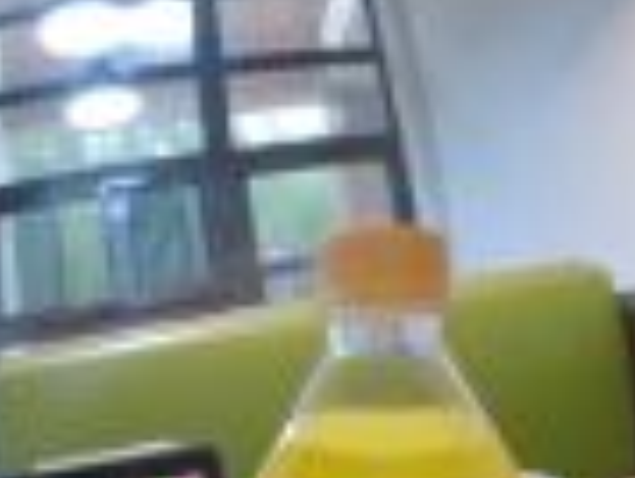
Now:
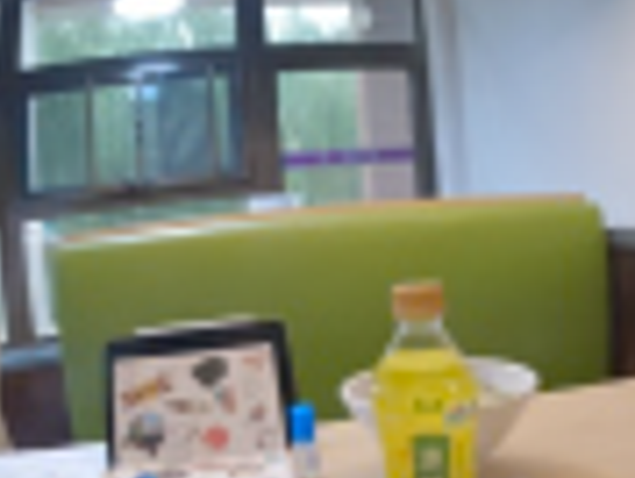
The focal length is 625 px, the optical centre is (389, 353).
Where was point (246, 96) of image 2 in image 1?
[217, 205]
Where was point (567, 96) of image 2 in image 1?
[553, 160]
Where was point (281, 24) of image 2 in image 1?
[250, 128]
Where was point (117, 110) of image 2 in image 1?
[86, 227]
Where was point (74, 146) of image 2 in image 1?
[44, 267]
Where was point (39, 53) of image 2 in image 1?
[4, 171]
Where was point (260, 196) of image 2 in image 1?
[239, 309]
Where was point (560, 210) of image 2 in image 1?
[561, 279]
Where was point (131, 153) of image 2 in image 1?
[103, 273]
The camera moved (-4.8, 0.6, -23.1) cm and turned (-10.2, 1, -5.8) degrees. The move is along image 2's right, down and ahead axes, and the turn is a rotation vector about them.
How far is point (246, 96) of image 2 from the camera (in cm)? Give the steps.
In image 1: (217, 205)
Lens distortion: too large to triangulate
Depth by eye: about 295.3 cm
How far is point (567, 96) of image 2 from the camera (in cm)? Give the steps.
In image 1: (553, 160)
Lens distortion: too large to triangulate
Depth by eye: about 205.8 cm
